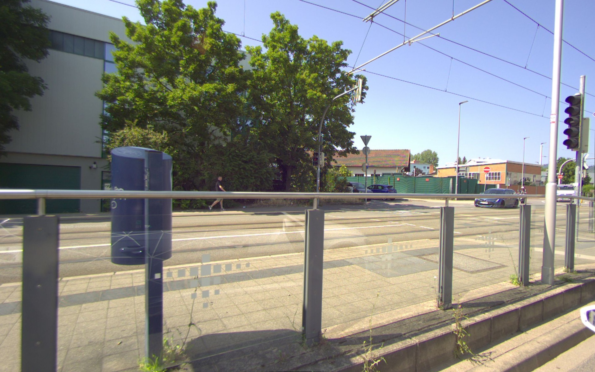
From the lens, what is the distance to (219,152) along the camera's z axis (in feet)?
53.0

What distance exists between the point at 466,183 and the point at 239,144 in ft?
84.2

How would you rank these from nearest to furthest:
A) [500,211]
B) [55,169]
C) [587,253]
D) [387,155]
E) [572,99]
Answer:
1. [587,253]
2. [572,99]
3. [500,211]
4. [55,169]
5. [387,155]

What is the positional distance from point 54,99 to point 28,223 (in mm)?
12106

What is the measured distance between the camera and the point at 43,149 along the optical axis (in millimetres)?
17244

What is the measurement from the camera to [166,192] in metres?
1.61

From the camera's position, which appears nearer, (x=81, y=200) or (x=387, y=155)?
(x=81, y=200)

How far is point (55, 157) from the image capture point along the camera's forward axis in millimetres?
17628

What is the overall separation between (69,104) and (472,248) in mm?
21334

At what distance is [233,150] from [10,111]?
11.7m

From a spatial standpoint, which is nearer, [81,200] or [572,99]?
[572,99]

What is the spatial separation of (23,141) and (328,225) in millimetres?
18319

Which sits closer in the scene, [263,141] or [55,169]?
[263,141]

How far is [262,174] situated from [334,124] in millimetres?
7191

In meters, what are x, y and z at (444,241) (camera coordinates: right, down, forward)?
(2.75, 0.97, 5.77)

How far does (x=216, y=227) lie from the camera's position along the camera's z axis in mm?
7845

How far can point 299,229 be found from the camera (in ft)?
26.3

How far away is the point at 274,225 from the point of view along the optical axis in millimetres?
8552

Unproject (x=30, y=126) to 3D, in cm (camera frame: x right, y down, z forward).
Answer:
(-1492, -329, 1690)

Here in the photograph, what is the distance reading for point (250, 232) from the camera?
720 cm

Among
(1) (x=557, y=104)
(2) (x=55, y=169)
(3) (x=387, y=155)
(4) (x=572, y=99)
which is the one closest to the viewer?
(1) (x=557, y=104)

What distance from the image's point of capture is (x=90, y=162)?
18341mm

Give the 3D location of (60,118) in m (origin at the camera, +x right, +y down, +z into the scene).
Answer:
(-13.79, -3.84, 17.57)
